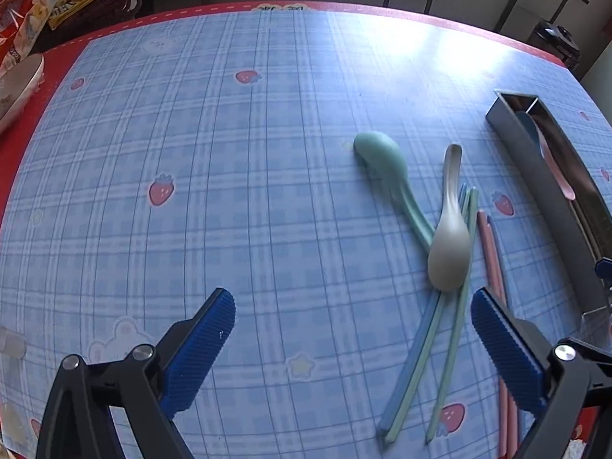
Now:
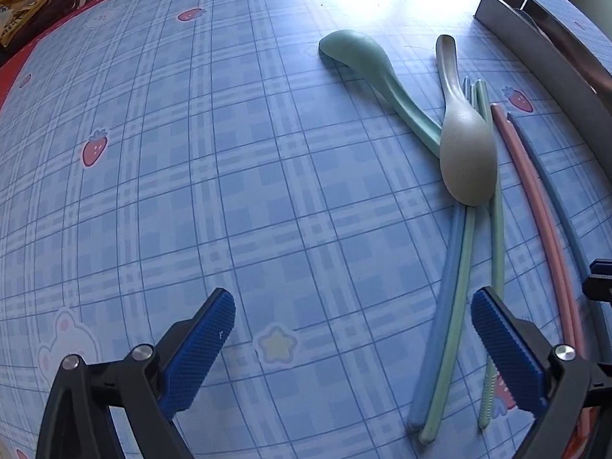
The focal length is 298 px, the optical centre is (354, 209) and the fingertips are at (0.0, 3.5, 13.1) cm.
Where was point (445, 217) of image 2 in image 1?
[424, 297]
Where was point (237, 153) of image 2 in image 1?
[286, 228]
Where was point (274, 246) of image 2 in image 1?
[307, 302]
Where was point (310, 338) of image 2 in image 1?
[324, 364]
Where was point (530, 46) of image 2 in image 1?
[526, 156]
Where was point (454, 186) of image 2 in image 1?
[434, 276]
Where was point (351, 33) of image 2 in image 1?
[381, 139]
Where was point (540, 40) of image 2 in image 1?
[534, 152]
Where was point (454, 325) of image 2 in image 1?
[418, 369]
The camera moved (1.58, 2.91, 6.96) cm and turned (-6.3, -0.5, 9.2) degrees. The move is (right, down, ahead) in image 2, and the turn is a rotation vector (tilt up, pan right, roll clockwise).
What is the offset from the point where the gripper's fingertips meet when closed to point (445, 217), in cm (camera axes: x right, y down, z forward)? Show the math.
In image 1: (424, 297)
Lens distortion: too large to triangulate
Estimated depth ~ 15.3 cm
Right of the camera = (x - centre x) * depth / focal length = (445 - 354) * 15.3 / 298 = 4.7 cm
Down from the camera = (y - centre y) * depth / focal length = (217 - 209) * 15.3 / 298 = 0.4 cm
From the fingertips = (right, down, depth) - fingertips = (4.7, 0.4, 15.3) - (0.0, 3.5, 13.1) = (4.7, -3.1, 2.2) cm
Is that point where the fingertips would close? no
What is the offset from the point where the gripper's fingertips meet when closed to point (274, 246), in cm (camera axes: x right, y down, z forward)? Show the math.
In image 1: (307, 302)
Lens distortion: small
Without the rotation = (307, 302) rotated by (6.3, 0.5, -9.2) degrees = (323, 273)
Parallax in x = 323 - 274 = 49 px
Pixels from centre = 323 - 354 = -31 px
Depth = (focal length * move right - pixels from centre * move ahead) / parallax = (298 * 1.58 - (-31) * 6.96) / 49 = (470.84 - (-215.76)) / 49 = 686.6 / 49 = 14.0 cm
Right of the camera ~ -3.9 cm
Down from the camera ~ 1.8 cm
From the fingertips = (right, down, depth) - fingertips = (-3.9, 1.8, 14.0) - (0.0, 3.5, 13.1) = (-3.9, -1.7, 0.9) cm
Is that point where the fingertips would close? maybe
